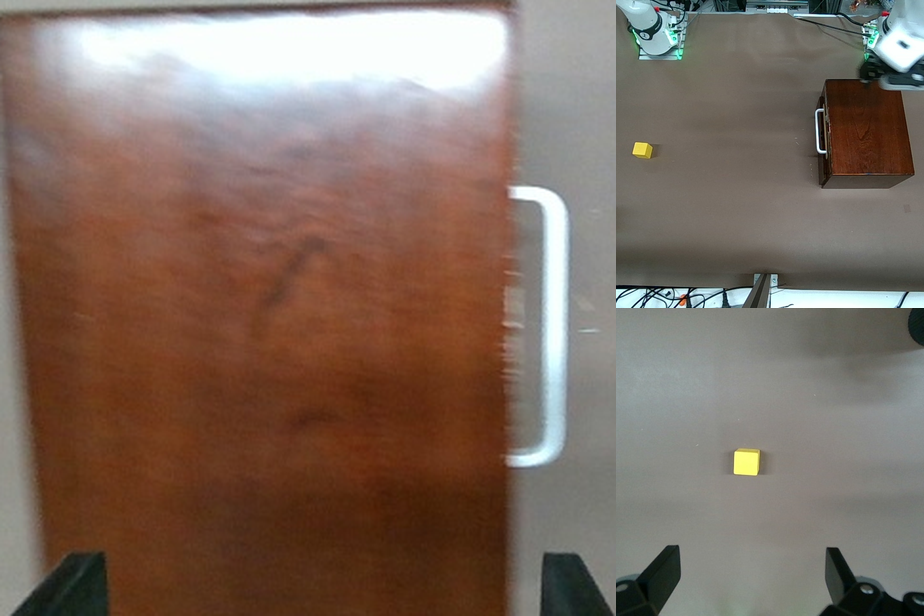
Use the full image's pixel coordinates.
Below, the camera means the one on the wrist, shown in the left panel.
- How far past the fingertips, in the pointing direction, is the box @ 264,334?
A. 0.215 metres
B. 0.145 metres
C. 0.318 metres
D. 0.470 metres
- A
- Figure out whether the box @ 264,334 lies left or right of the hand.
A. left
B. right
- A
